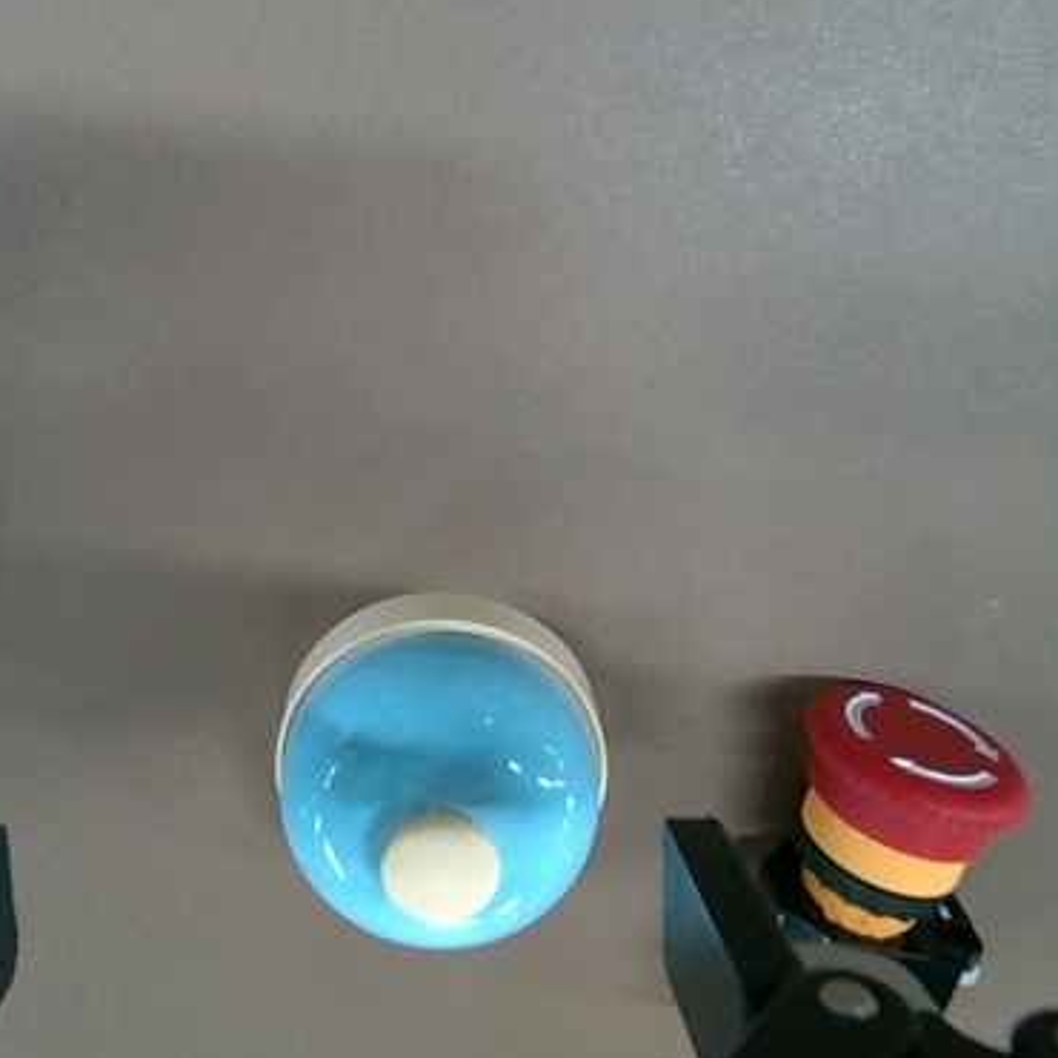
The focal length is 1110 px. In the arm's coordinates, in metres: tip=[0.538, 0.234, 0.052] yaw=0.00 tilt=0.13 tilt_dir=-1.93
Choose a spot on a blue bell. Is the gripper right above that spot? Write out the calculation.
Blue bell: pixel (444, 802)
Spot straight below the gripper: (352, 750)
Error right in the image: about 0.016 m
Error up in the image: about -0.007 m
Image right, in the arm's axes = (cos(yaw), sin(yaw)) = (cos(0.00), sin(0.00)) = (1.000, 0.000)
Image up, in the arm's axes = (-sin(yaw), cos(yaw)) = (0.000, 1.000)
Move = error right * image right + error up * image up = 0.016 * (1.000, 0.000) + (-0.007) * (0.000, 1.000) = (0.016, -0.007) m
New position = tip + move = (0.538, 0.234) + (0.016, -0.007) = (0.554, 0.227) m
Length of the move = sqrt(0.016^2 + (-0.007)^2) = 0.017 m
Lined up (within 0.02 m)? 0.017 < 0.02, so yes
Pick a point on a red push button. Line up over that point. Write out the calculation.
Red push button: pixel (905, 790)
Spot straight below the gripper: (352, 750)
Error right in the image: about 0.094 m
Error up in the image: about -0.005 m
Image right, in the arm's axes = (cos(yaw), sin(yaw)) = (cos(0.00), sin(0.00)) = (1.000, 0.000)
Image up, in the arm's axes = (-sin(yaw), cos(yaw)) = (0.000, 1.000)
Move = error right * image right + error up * image up = 0.094 * (1.000, 0.000) + (-0.005) * (0.000, 1.000) = (0.094, -0.005) m
New position = tip + move = (0.538, 0.234) + (0.094, -0.005) = (0.632, 0.229) m
Length of the move = sqrt(0.094^2 + (-0.005)^2) = 0.094 m
Lined up before moving (within 0.02 m)? 0.094 >= 0.02, so no
